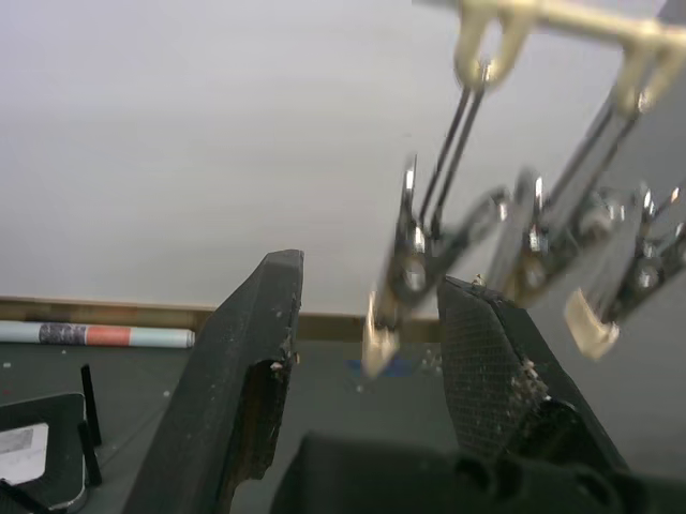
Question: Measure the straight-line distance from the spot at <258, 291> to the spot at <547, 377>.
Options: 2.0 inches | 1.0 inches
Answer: 2.0 inches

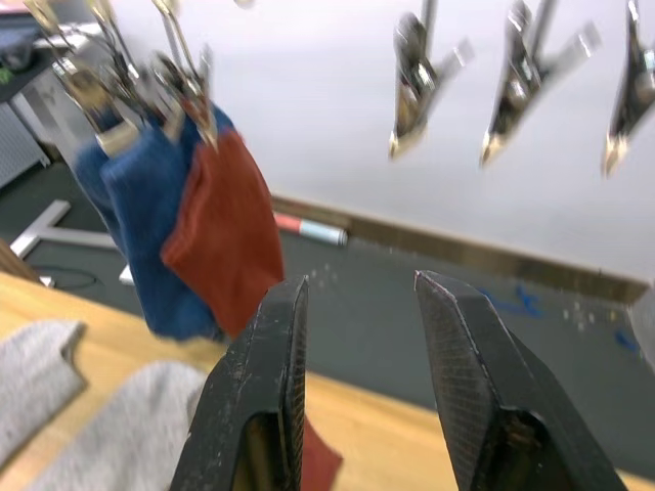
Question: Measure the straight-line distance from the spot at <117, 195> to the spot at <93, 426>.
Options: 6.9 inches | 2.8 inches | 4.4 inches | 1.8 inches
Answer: 6.9 inches

